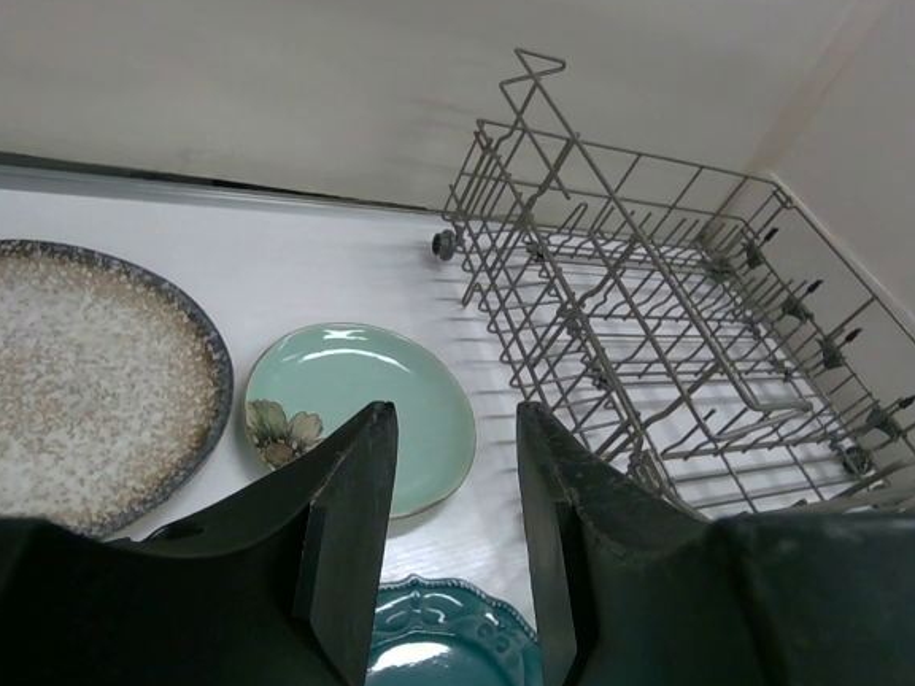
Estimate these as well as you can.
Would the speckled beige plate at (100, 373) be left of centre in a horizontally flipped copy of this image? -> No
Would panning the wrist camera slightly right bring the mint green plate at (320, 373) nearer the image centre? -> No
